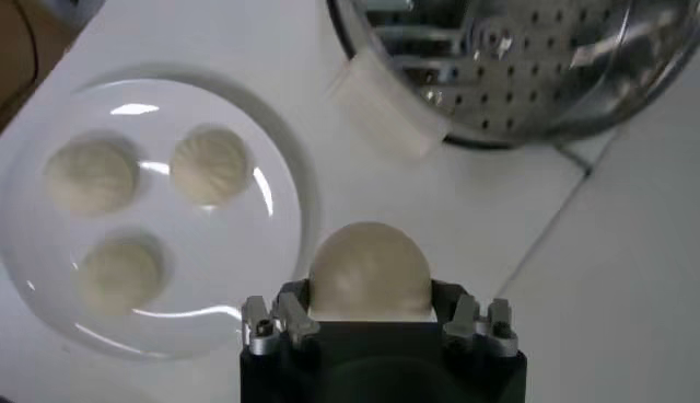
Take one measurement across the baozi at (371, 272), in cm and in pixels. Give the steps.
True span ≈ 7.7 cm
Edges: (312, 272), (430, 272)
Apparent span = 430 - 312 = 118 px
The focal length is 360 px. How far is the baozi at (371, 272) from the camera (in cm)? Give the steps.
Depth = focal length × true span / apparent span = 360 × 7.7 / 118 = 23.5 cm
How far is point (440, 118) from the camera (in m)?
0.25
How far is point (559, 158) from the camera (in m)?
0.50
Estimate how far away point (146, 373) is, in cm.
44.0
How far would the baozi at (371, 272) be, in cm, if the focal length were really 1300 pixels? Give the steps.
Depth = focal length × true span / apparent span = 1300 × 7.7 / 118 = 84.8 cm
